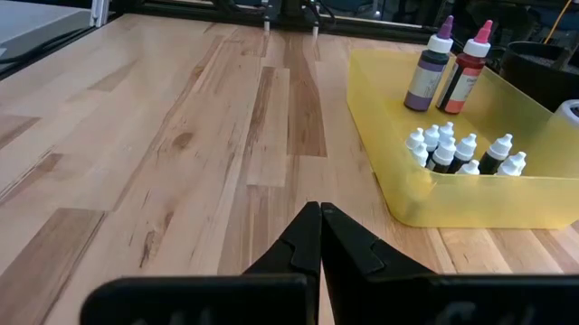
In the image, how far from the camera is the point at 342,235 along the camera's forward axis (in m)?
0.076

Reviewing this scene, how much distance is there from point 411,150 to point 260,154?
147mm

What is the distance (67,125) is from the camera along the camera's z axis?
0.310 m

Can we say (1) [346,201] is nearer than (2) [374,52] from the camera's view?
Yes

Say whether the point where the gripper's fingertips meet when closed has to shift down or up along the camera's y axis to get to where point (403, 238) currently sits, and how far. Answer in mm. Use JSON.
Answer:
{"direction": "down", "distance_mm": 43}

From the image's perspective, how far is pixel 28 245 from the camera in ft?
0.664

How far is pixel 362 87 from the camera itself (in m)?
0.338

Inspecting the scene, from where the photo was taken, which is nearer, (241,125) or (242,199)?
(242,199)

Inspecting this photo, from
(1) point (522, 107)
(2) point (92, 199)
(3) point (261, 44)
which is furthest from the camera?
(3) point (261, 44)

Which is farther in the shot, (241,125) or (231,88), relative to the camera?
(231,88)

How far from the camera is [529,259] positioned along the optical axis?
23.4cm

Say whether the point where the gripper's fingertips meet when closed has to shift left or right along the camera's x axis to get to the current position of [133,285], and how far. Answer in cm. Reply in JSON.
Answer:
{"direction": "left", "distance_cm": 2.9}

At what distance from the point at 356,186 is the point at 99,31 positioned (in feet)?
1.878

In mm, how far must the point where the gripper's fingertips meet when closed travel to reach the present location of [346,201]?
162

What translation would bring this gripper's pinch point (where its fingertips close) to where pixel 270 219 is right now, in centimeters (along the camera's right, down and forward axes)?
(-2.8, 2.8, 13.2)

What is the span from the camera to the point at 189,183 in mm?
263

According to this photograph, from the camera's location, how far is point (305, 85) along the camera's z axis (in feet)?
1.463

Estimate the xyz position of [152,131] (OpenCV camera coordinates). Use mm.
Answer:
(-152, -35, 318)

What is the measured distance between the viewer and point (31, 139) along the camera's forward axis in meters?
0.288

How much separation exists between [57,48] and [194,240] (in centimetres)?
46.2

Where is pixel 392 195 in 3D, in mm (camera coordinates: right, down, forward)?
(89, 28, 257)

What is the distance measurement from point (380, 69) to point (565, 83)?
19.8 centimetres

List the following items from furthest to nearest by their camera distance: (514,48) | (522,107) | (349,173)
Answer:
(514,48)
(522,107)
(349,173)

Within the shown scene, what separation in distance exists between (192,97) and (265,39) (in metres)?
0.285

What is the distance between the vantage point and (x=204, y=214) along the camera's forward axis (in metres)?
0.238

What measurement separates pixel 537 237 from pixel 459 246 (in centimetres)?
7.9

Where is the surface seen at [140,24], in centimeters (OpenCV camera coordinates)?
(-31.1, -28.7, 59.8)
